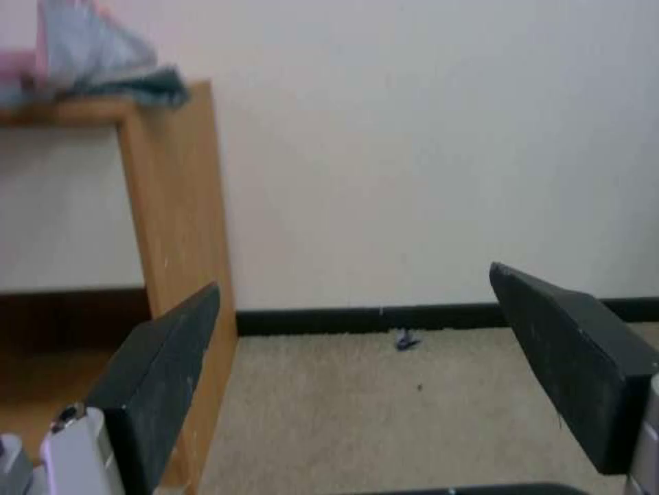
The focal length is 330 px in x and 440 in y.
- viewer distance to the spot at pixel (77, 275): 15.8 inches
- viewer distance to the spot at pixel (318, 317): 31.3 inches
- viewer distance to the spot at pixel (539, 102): 26.6 inches
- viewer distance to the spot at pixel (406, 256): 30.2 inches
